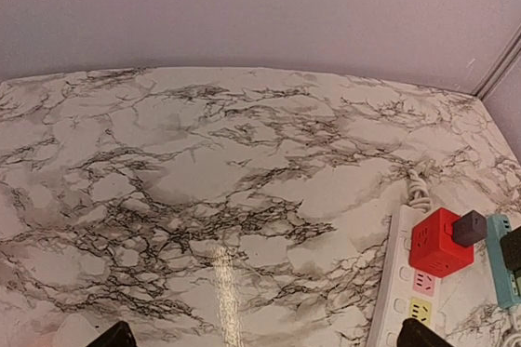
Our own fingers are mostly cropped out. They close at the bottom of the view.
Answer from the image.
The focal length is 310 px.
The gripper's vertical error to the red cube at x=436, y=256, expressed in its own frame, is 124 millimetres down.
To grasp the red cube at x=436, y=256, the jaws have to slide right.
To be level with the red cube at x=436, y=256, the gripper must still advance 188 millimetres.
